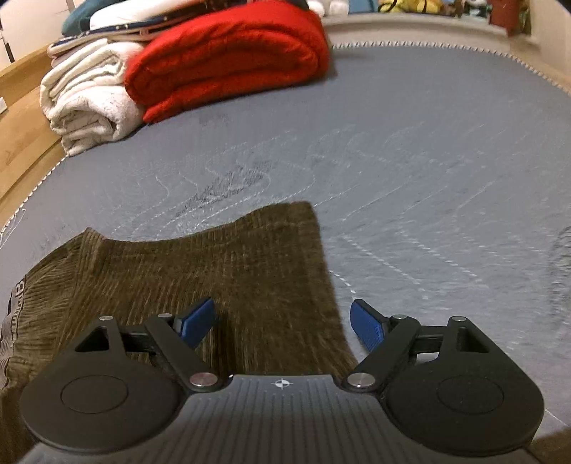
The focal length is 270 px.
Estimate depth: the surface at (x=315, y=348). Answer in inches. 5.4 inches.
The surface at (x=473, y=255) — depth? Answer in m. 0.169 meters.
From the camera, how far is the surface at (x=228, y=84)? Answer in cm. 64.5 centimeters.
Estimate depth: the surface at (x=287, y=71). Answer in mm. 593 millimeters.
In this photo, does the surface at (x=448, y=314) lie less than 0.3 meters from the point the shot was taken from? Yes.
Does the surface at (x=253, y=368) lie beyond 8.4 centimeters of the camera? Yes.
